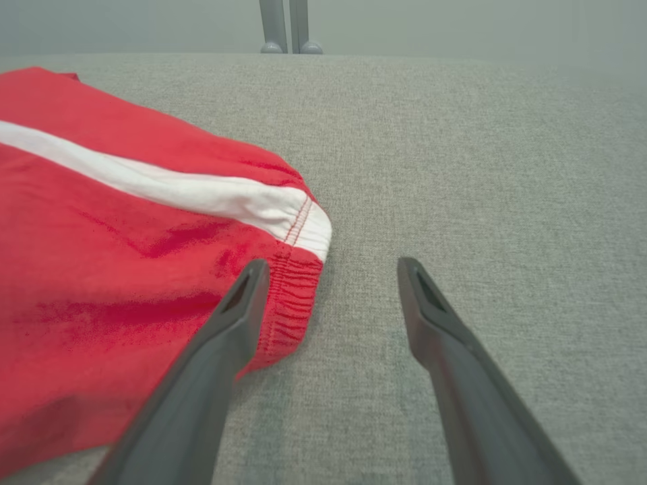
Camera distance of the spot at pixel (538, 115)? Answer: Relative to the camera, the spot at pixel (538, 115) sits at a depth of 9.3 inches.
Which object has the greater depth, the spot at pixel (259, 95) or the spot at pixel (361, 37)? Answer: Out of the spot at pixel (259, 95) and the spot at pixel (361, 37), the one further from the camera is the spot at pixel (361, 37).
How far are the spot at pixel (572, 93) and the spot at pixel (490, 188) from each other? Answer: The segment joining the spot at pixel (572, 93) and the spot at pixel (490, 188) has a length of 6.2 inches.
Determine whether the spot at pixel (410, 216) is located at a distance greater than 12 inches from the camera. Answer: No
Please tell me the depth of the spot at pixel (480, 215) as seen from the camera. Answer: In this image, the depth of the spot at pixel (480, 215) is roughly 6.9 inches.
